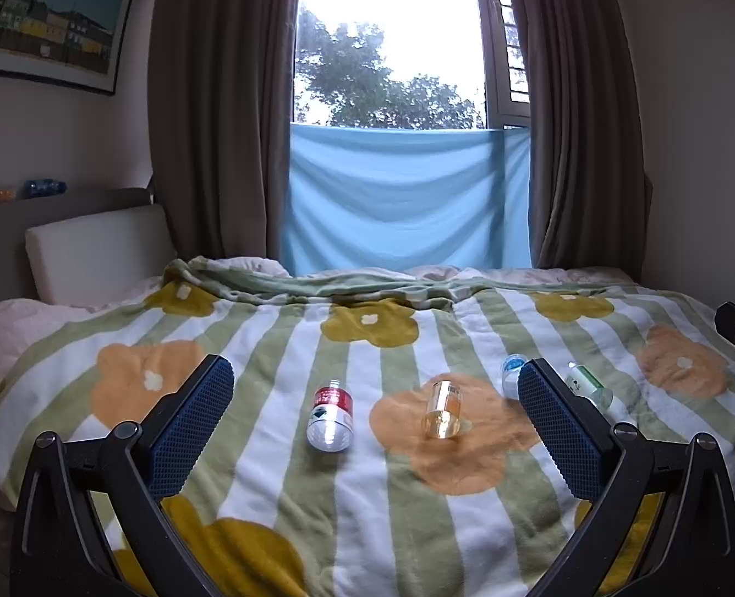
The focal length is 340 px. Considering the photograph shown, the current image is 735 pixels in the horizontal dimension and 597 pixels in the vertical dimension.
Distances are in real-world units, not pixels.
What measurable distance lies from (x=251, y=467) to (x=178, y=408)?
0.400 metres

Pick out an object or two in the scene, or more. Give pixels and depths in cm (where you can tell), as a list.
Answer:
- red-labelled cup (329, 415): 45.3 cm
- flowered blanket (377, 502): 36.7 cm
- white pillow (97, 250): 78.0 cm
- amber cup (443, 409): 48.7 cm
- blue-labelled cup (513, 372)
- green-labelled cup (588, 385): 45.3 cm

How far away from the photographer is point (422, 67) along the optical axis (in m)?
1.203

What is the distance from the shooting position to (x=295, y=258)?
143.9 cm

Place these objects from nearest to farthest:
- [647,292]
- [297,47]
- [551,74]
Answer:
[647,292]
[551,74]
[297,47]

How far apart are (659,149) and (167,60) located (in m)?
2.089

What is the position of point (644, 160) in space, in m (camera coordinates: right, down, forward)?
(1.223, -0.568, 1.024)

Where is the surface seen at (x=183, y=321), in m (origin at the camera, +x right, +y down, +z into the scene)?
(-0.449, 0.066, 0.743)

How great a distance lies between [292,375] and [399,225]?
35.87 inches

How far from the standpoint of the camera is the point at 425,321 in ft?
2.763

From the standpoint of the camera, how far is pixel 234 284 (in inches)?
37.78

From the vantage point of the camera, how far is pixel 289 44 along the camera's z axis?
0.994m

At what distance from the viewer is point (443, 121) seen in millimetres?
1286

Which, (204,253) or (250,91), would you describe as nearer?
(250,91)

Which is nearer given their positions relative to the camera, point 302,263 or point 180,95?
point 180,95

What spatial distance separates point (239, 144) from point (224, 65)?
0.325 metres

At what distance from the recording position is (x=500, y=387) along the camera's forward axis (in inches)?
22.93

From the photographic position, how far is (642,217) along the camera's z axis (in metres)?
1.088
